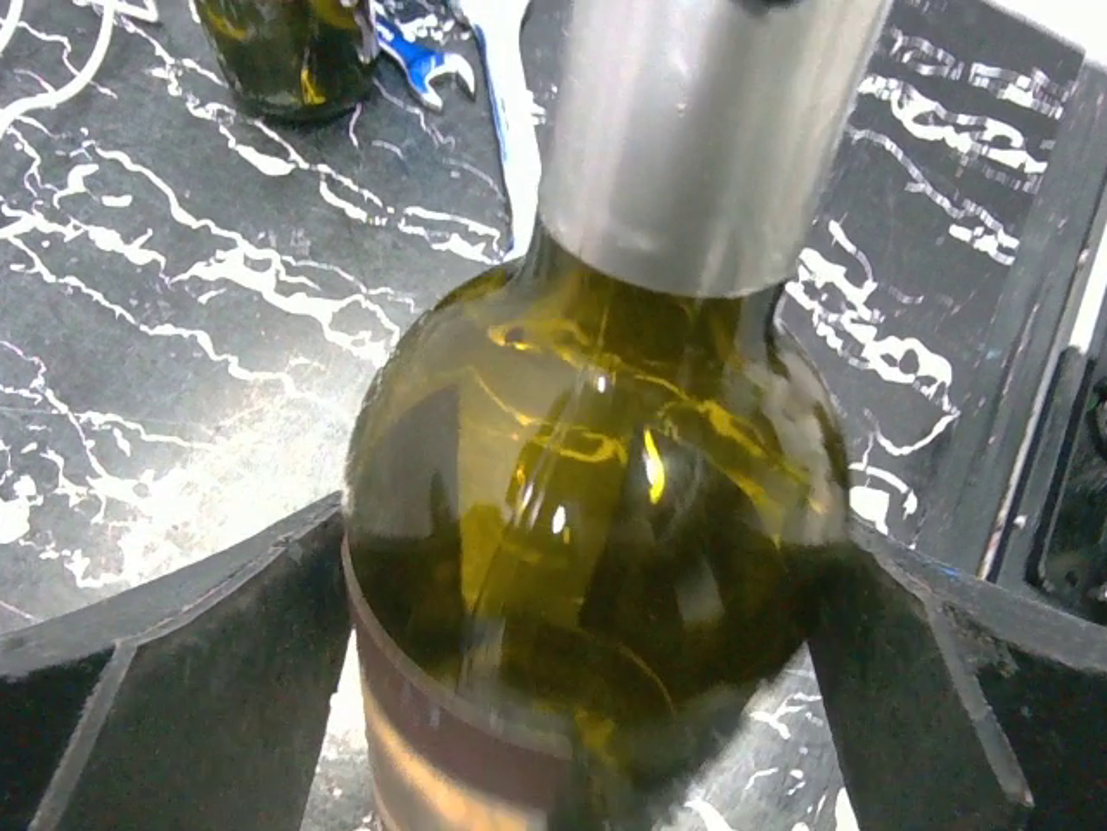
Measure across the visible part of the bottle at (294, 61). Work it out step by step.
Physical size ≈ 6.6 cm
Edges: (218, 61), (374, 61)
Size in the image = 374 - 218 = 156 px
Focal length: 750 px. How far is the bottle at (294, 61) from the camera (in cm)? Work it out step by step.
Distance from the camera = focal length × physical size / size in the image = 750 × 6.6 / 156 = 31.7 cm
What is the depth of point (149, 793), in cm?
7.6
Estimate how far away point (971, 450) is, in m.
0.348
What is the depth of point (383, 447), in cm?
10.6
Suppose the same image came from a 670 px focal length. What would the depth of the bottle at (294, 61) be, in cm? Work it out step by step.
Distance from the camera = focal length × physical size / size in the image = 670 × 6.6 / 156 = 28.3 cm
